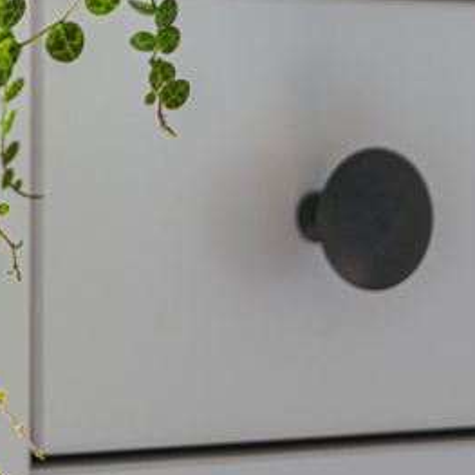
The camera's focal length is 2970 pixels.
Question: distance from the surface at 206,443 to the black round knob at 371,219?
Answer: 7.2 centimeters

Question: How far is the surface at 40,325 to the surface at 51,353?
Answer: 0.7 centimeters

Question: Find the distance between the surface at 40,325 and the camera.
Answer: 74.8 centimeters

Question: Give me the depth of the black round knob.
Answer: 77.4 centimeters

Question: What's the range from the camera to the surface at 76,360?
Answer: 75.2 centimeters

